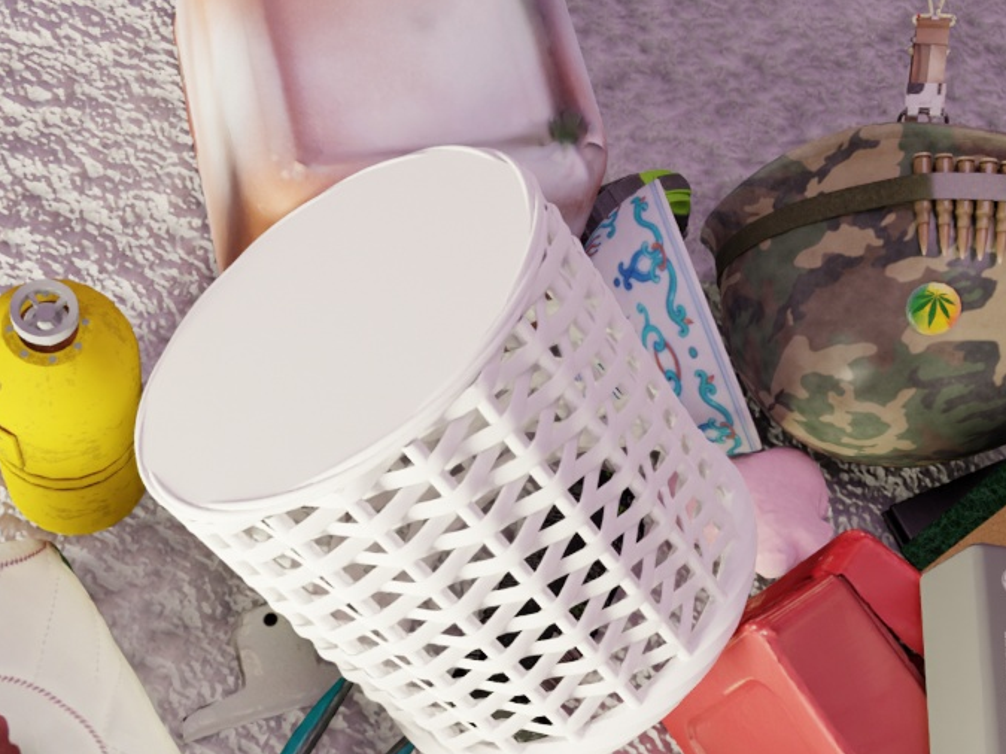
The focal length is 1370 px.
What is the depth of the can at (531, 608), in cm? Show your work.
Edges: (615, 472), (513, 738)
Actual size ≈ 13.7 cm
Apparent size = √((615 - 513)² + (738 - 472)²) = 285 px
Distance = focal length × actual size / apparent size = 1370 × 13.7 / 285 = 65.9 cm
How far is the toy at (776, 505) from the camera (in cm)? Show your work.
Edges: (755, 452), (780, 577)
Actual size ≈ 6.5 cm
Apparent size = √((780 - 755)² + (577 - 452)²) = 127 px
Distance = focal length × actual size / apparent size = 1370 × 6.5 / 127 = 70.1 cm
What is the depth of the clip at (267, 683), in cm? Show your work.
Edges: (291, 626), (181, 740)
Actual size ≈ 7.4 cm
Apparent size = √((291 - 181)² + (740 - 626)²) = 158 px
Distance = focal length × actual size / apparent size = 1370 × 7.4 / 158 = 64.2 cm
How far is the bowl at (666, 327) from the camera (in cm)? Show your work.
Edges: (640, 175), (722, 448)
Actual size ≈ 14.4 cm
Apparent size = √((722 - 640)² + (448 - 175)²) = 285 px
Distance = focal length × actual size / apparent size = 1370 × 14.4 / 285 = 69.2 cm
